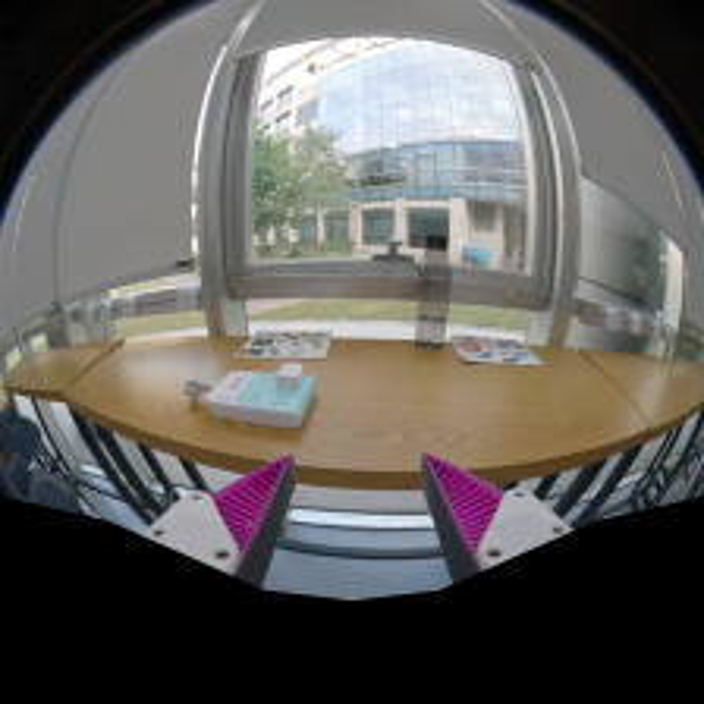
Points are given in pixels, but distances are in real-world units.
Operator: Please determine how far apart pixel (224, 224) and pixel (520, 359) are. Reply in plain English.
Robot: Pixel (224, 224) and pixel (520, 359) are 81.3 centimeters apart.
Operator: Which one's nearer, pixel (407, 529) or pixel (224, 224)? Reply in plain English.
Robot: Of pixel (407, 529) and pixel (224, 224), the lower depth value goes to pixel (224, 224).
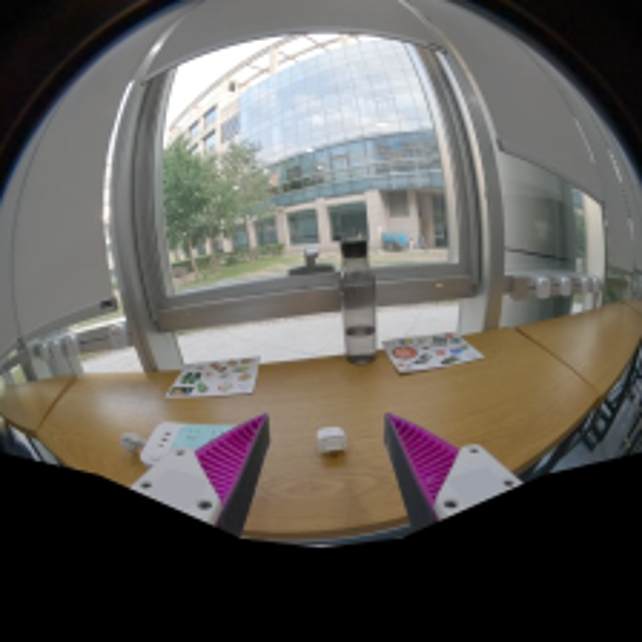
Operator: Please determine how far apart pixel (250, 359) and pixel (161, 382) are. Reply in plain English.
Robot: Pixel (250, 359) and pixel (161, 382) are 24.0 centimeters apart.
